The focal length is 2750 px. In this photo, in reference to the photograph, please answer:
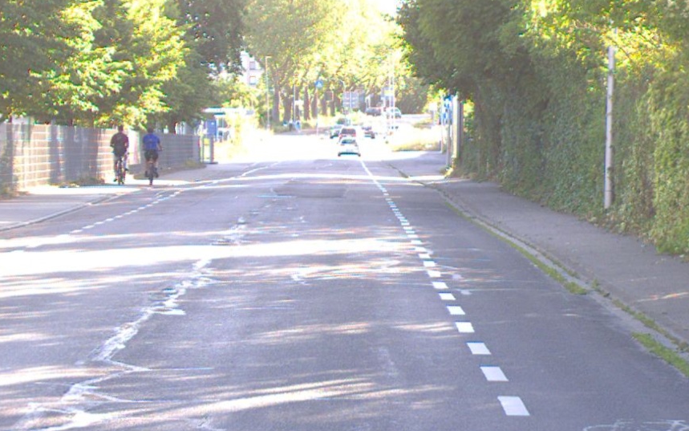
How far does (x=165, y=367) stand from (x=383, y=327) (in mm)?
3195

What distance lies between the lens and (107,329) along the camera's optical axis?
19.3 m

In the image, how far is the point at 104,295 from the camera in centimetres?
2317

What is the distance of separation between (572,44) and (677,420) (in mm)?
39217

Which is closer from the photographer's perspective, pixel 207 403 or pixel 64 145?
pixel 207 403

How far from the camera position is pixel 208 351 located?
58.7ft

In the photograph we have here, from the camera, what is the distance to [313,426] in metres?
13.6

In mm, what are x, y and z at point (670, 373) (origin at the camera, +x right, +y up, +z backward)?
(1962, -940, -16495)

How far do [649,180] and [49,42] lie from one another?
25.9 m

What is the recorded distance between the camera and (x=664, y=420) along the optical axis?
545 inches

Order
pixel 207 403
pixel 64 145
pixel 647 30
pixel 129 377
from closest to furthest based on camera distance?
pixel 207 403 < pixel 129 377 < pixel 647 30 < pixel 64 145

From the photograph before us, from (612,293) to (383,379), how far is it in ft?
26.9

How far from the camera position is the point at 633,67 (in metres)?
46.1

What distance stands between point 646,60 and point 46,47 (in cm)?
2359

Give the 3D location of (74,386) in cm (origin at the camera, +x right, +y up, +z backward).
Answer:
(-151, -95, -1540)

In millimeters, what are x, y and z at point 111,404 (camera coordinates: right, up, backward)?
(-1228, -992, -14525)

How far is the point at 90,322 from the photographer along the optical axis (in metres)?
20.2

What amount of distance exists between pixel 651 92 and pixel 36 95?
30.9m

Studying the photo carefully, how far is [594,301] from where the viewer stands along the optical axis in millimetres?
23065

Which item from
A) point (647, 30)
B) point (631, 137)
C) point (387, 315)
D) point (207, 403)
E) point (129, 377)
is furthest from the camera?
point (631, 137)

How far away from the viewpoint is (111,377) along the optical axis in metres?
16.0

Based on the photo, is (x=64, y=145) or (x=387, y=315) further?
(x=64, y=145)
